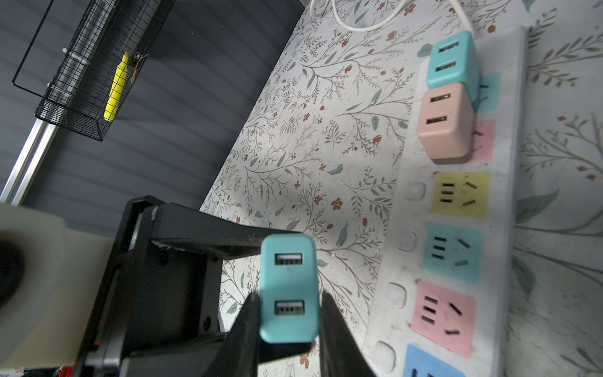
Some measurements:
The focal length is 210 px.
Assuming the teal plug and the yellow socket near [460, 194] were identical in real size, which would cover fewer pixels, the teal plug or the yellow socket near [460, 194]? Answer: The yellow socket.
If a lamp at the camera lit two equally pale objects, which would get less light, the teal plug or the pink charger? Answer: The pink charger.
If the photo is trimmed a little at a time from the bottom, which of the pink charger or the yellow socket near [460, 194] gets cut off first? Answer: The yellow socket.
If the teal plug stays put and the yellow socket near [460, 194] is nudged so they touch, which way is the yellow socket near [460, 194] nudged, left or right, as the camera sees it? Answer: Left.
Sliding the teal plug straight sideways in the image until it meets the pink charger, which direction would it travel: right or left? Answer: Right.
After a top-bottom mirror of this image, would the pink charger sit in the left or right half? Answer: Right.
